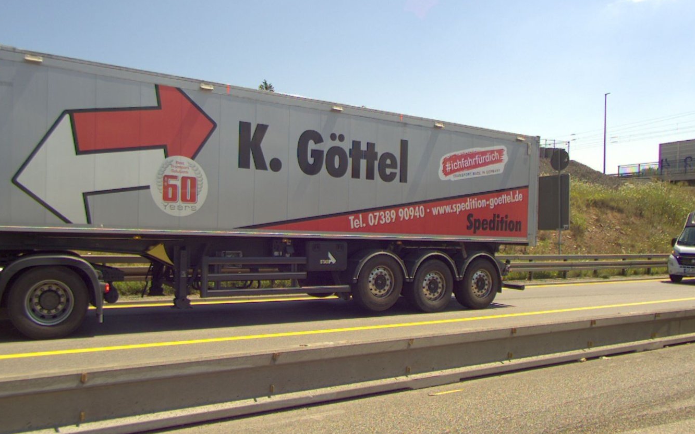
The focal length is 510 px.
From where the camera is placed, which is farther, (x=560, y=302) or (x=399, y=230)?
(x=560, y=302)

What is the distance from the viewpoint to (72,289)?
6.96m

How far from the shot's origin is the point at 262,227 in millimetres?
8313

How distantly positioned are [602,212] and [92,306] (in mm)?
32236

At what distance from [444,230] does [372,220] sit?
5.91 ft

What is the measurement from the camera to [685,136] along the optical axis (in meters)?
62.7

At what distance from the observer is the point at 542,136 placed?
12.1 metres

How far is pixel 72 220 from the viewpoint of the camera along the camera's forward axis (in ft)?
22.1

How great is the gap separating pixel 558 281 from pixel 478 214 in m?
7.37

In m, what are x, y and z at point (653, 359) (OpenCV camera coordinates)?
(3.78, 1.72, 6.64)

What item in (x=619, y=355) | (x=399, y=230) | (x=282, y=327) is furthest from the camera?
(x=399, y=230)

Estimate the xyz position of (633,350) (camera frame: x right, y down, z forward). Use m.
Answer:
(3.83, 1.73, 7.16)

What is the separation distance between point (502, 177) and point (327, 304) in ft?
15.1

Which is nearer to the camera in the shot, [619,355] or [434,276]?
[619,355]

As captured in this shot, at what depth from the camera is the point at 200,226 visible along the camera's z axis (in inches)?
305

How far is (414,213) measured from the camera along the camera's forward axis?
32.9 feet

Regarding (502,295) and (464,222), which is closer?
(464,222)

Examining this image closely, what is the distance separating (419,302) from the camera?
11.0 metres

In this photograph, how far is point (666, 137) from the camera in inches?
2546

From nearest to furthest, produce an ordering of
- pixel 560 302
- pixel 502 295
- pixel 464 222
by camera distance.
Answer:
pixel 464 222 → pixel 560 302 → pixel 502 295

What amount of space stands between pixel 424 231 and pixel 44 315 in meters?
6.93

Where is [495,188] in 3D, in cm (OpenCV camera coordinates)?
(312, -58, 1125)

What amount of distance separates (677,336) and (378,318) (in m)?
4.47
